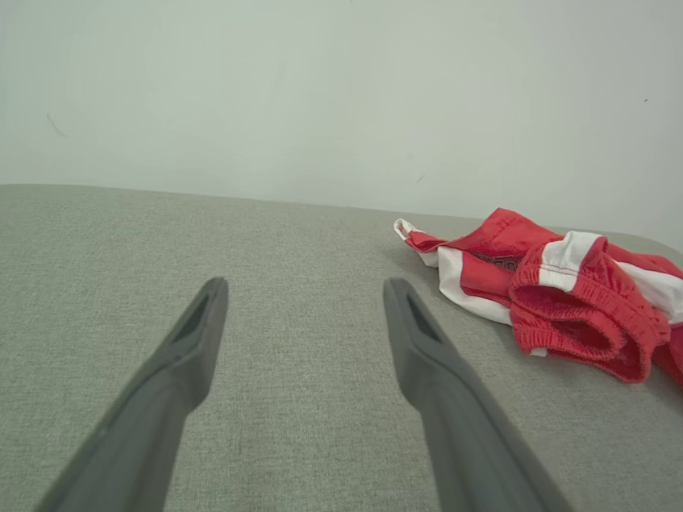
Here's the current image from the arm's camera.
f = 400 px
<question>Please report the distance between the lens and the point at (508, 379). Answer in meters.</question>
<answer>0.286</answer>
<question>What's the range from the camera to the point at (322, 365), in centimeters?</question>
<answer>25.3</answer>
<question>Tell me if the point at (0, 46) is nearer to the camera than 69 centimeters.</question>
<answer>yes</answer>
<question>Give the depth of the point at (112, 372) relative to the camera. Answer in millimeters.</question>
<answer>214</answer>
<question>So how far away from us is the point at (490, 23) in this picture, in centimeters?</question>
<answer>57.7</answer>
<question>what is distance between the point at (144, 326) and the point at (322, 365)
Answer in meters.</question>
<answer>0.119</answer>
